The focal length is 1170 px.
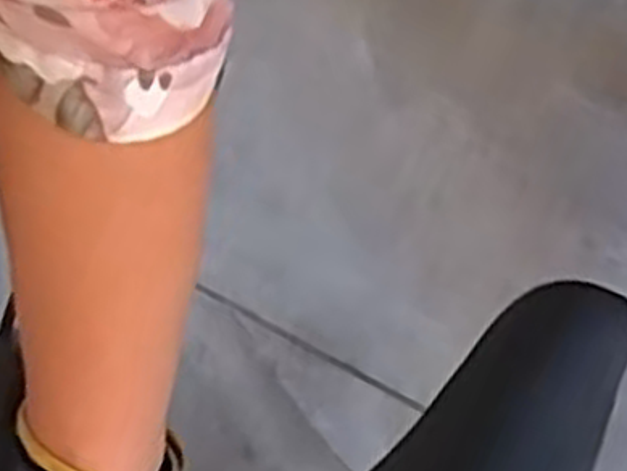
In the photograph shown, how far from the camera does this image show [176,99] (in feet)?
1.068

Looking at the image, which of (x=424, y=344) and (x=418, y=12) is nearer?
(x=424, y=344)

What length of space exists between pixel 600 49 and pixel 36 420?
1.329ft

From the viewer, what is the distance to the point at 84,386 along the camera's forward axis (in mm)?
376

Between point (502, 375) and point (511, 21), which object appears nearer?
point (502, 375)

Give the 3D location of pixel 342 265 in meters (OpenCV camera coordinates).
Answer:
(0.014, 0.015, 0.609)

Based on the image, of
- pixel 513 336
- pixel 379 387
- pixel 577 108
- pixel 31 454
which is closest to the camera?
pixel 31 454

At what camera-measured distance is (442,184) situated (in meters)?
0.624

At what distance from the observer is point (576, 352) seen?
0.437 meters

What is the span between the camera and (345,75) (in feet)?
2.116

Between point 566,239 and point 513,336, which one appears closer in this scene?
point 513,336

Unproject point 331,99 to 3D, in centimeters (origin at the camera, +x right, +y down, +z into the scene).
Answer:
(0.9, -7.4, 64.0)

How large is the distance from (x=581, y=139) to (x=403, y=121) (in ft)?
0.299

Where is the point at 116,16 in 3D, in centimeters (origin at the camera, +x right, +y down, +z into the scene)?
(-5.0, -5.6, 29.7)

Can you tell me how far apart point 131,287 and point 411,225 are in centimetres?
28.7

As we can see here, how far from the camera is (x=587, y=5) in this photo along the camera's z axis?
2.238 ft

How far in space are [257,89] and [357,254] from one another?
10.8cm

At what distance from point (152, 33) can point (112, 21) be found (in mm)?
12

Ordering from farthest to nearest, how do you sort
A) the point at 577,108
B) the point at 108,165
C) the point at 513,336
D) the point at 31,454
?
the point at 577,108 > the point at 513,336 > the point at 31,454 > the point at 108,165

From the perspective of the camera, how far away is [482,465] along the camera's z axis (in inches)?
16.07

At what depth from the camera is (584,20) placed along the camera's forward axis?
0.675 metres

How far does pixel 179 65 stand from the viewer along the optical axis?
12.51 inches

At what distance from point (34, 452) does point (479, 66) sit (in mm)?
356
